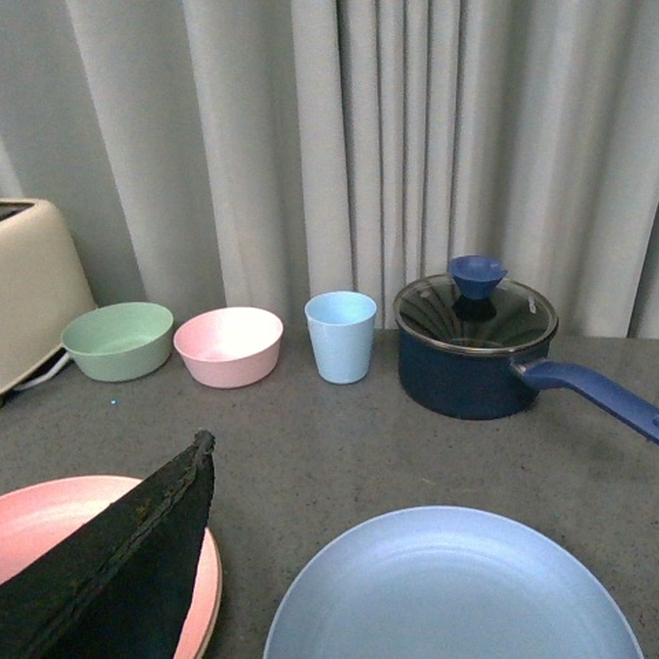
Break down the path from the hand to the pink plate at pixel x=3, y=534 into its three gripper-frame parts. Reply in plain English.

296 mm left, 259 mm down and 197 mm forward, gripper frame.

